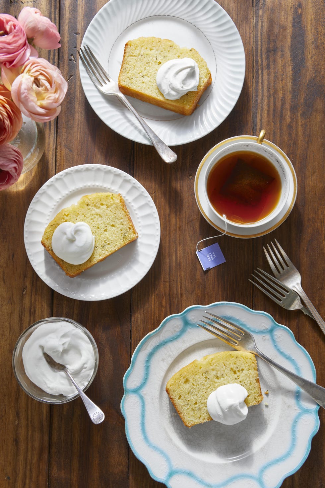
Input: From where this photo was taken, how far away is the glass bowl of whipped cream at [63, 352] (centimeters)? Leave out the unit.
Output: 62.5
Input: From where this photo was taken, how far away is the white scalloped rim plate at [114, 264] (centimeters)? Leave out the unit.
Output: 65.7
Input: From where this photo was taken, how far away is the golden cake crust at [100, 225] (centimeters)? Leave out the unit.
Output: 64.7
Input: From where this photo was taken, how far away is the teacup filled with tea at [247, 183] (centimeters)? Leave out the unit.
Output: 63.7
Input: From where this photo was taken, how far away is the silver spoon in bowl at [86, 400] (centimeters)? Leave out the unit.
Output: 61.2
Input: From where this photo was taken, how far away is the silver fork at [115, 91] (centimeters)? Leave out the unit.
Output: 64.9
